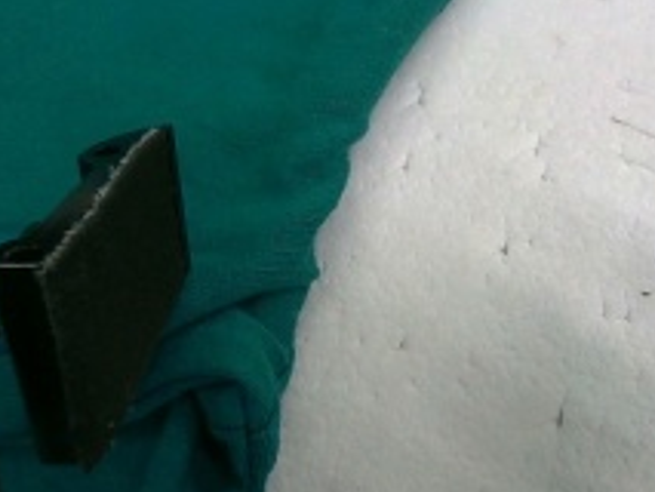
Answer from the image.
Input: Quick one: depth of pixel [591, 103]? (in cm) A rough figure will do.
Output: 15 centimetres
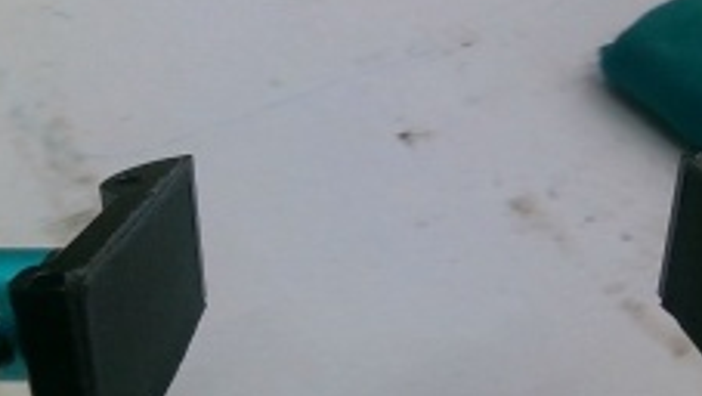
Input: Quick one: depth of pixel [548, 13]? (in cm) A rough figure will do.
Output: 34 centimetres
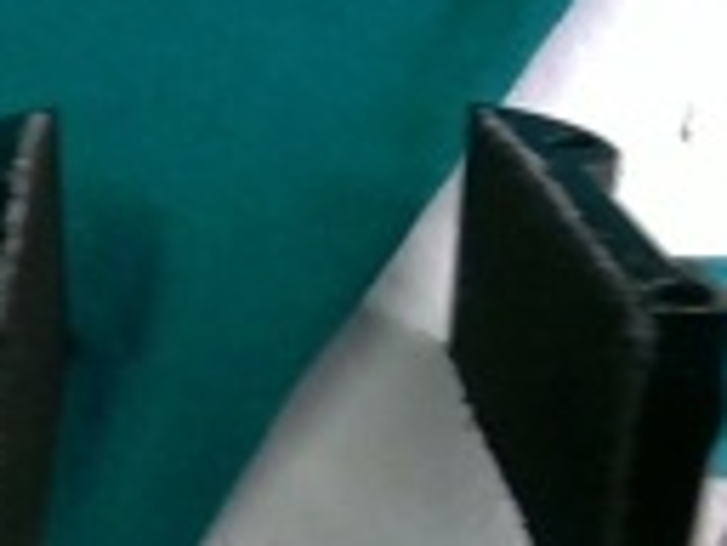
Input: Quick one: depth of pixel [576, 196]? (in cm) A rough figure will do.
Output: 9 centimetres
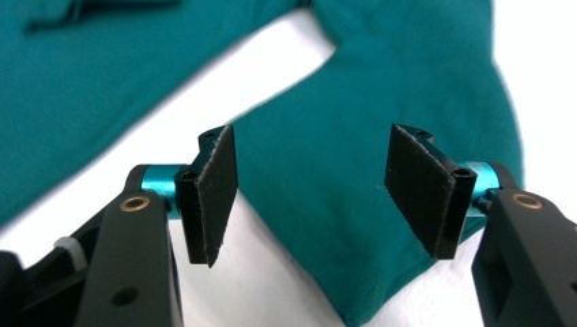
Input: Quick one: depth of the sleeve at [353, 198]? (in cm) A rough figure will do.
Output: 13 centimetres
